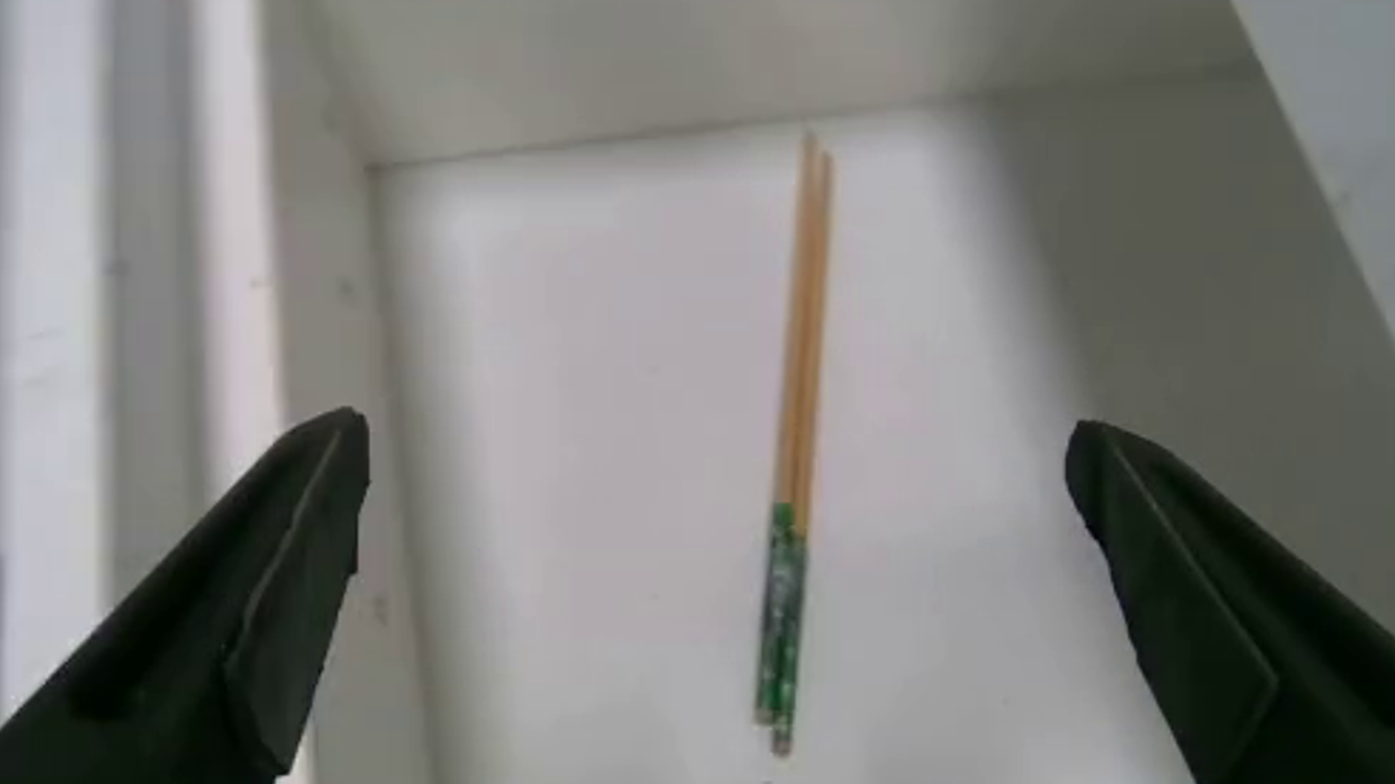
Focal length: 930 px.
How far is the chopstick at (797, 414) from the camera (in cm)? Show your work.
Physical size ≈ 25.2 cm
Edges: (772, 745), (818, 144)
Size in pixels = √((818 − 772)² + (745 − 144)²) = 603 px
Distance from the camera = focal length × physical size / size in pixels = 930 × 25.2 / 603 = 38.9 cm
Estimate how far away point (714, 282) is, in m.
0.392
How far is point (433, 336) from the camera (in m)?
0.368
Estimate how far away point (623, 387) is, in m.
0.373
